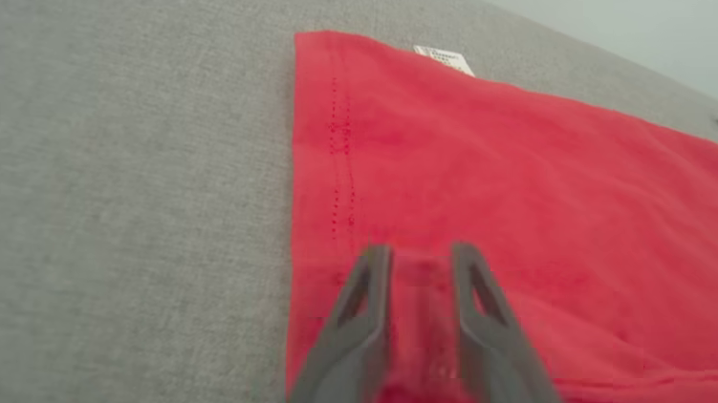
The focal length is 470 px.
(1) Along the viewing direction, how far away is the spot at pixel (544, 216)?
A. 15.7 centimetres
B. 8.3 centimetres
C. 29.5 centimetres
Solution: A
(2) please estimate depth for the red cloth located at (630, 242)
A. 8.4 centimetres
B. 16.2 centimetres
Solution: B
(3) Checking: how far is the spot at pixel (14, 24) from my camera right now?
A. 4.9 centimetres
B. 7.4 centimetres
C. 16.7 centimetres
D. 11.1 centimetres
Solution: C
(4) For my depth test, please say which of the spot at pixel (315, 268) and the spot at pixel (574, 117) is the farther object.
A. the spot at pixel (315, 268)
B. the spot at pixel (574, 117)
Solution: B
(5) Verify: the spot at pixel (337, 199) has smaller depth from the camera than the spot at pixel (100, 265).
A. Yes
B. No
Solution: B
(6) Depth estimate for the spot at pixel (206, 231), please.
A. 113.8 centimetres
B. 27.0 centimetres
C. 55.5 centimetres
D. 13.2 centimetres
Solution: D
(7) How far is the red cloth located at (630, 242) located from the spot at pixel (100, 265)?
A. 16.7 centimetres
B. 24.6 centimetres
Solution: A
